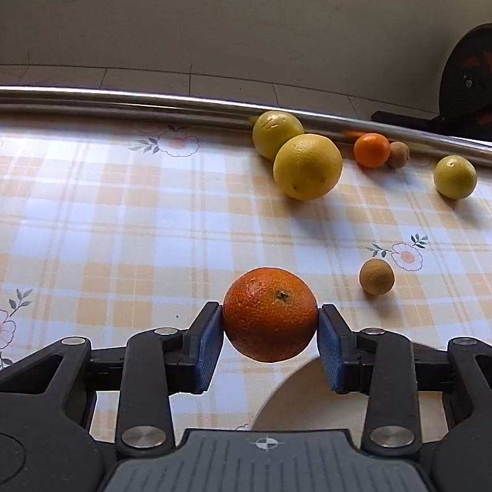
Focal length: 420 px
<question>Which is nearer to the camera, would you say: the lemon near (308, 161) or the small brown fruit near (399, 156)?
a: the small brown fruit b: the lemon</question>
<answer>b</answer>
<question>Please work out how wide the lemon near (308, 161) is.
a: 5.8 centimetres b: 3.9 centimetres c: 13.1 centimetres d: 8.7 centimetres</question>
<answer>a</answer>
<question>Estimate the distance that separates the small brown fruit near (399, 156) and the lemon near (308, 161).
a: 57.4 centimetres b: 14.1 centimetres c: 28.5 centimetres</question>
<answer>b</answer>
